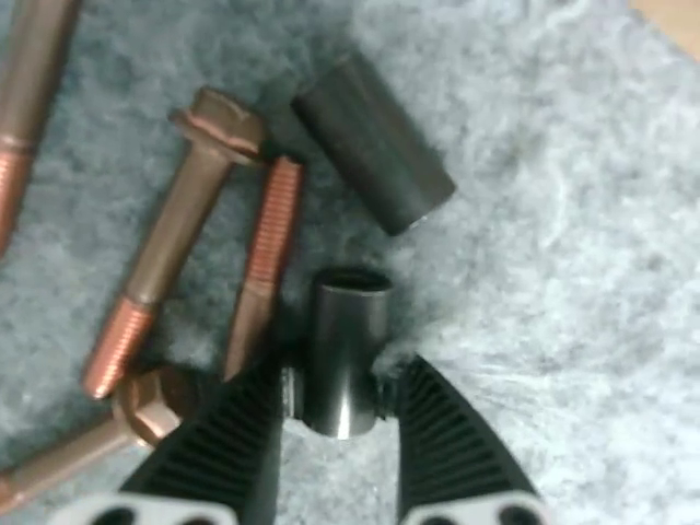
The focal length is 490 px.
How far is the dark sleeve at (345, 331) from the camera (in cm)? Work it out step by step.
Real span ≈ 3.8 cm
Opposite edges: (331, 436), (355, 268)
Span in pixels = sqrt((355 - 331)^2 + (436 - 268)^2) = 170 px
Distance from the camera = focal length * real span / span in pixels = 490 * 3.8 / 170 = 11.0 cm
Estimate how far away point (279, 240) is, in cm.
10.9
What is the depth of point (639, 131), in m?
0.11
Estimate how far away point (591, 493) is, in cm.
13.2
